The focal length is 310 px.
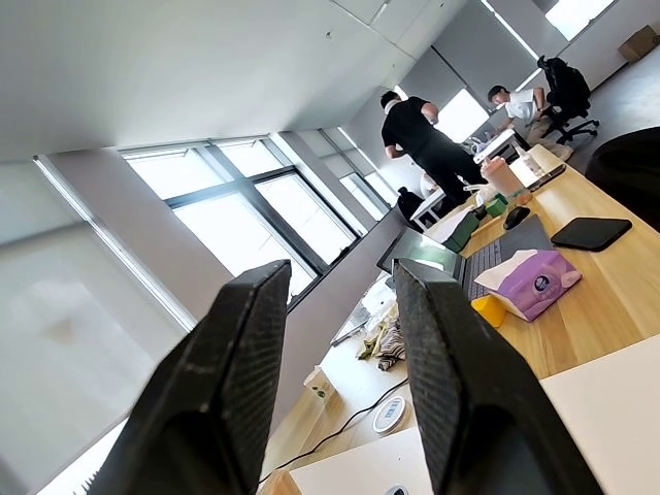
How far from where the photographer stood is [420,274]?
81mm

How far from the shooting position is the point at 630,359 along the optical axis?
1.112ft

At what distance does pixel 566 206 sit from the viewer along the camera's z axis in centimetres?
79.0

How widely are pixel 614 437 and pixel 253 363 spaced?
388 millimetres

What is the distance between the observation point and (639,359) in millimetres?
331

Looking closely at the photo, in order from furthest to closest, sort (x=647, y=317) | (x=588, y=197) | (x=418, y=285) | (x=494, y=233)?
(x=494, y=233) > (x=588, y=197) > (x=647, y=317) > (x=418, y=285)

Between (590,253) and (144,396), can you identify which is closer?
(144,396)

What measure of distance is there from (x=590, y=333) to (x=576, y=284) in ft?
0.43

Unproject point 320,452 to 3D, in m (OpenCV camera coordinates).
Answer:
(-0.040, 0.457, 0.734)

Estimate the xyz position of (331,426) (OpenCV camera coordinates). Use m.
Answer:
(-0.015, 0.428, 0.791)

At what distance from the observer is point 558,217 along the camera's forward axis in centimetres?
77.8

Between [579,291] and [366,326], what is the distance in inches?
32.04

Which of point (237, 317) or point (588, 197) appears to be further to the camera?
point (588, 197)

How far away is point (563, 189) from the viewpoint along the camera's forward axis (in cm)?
89.0

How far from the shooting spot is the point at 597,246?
0.55 meters

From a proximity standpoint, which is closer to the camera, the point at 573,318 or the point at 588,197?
the point at 573,318

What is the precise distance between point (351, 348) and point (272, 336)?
1172 mm

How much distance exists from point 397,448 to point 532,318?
31.6 cm

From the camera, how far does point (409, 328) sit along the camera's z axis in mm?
83

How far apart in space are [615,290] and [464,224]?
792 mm

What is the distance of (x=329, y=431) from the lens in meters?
0.78

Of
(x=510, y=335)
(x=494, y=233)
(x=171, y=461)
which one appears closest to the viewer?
(x=171, y=461)

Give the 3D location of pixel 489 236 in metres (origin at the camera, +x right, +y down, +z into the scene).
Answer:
(0.502, -0.066, 1.039)
